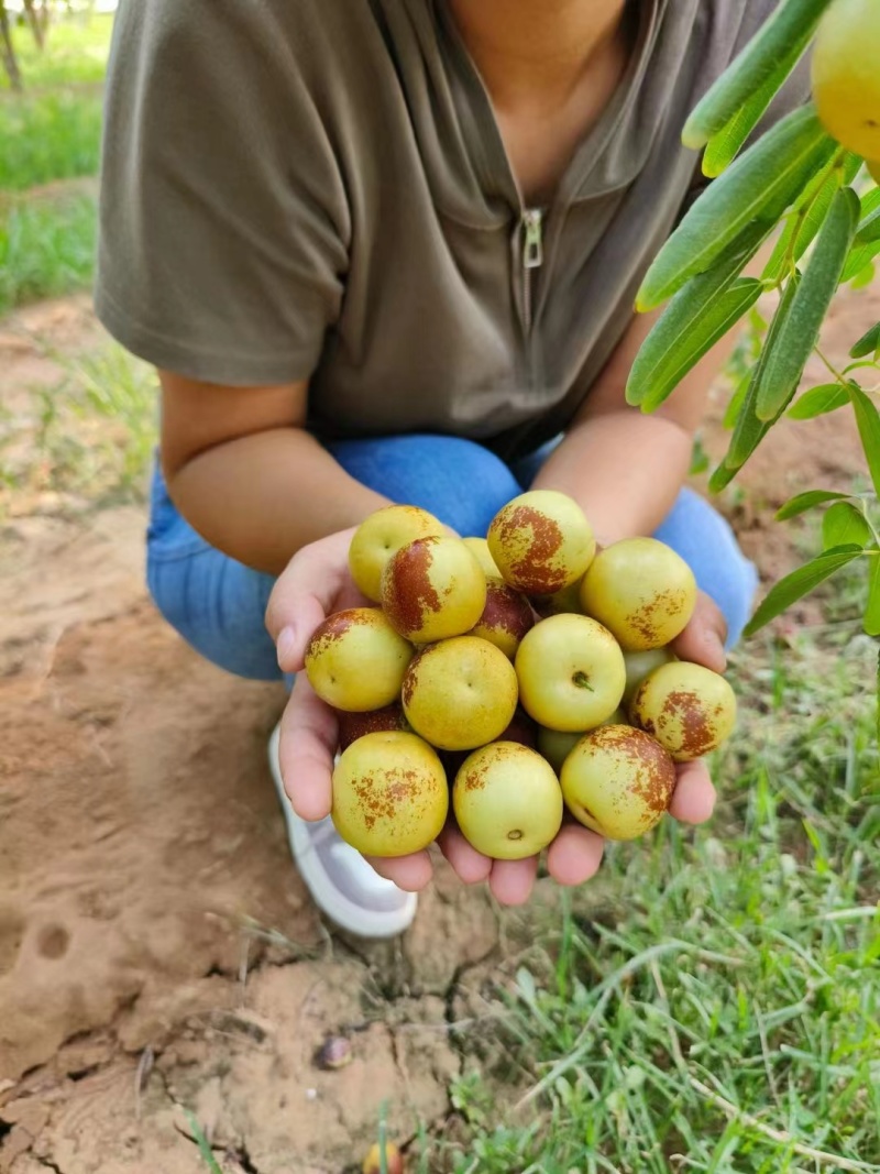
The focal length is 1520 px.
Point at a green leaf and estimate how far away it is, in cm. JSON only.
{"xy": [807, 308], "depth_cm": 53.2}
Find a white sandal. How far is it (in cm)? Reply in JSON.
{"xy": [341, 871], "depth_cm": 91.5}
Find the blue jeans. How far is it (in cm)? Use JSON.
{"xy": [405, 478], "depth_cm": 87.3}
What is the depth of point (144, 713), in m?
1.060
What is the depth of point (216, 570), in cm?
92.0
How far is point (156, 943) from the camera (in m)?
0.901
